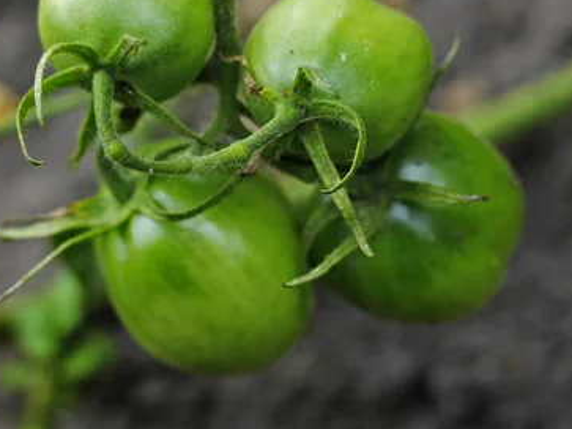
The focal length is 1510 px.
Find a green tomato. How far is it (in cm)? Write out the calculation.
Pixel: (208, 276)
Opposite edges: (103, 235), (309, 316)
Size in pixels = √((309 - 103)² + (316 - 235)²) = 221 px
Actual size ≈ 5.0 cm
Depth = focal length × actual size / size in pixels = 1510 × 5.0 / 221 = 34.2 cm
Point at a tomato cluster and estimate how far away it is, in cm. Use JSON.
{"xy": [298, 117], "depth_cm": 31.4}
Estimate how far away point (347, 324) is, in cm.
55.8
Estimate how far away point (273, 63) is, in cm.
32.8
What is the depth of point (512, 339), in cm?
54.0
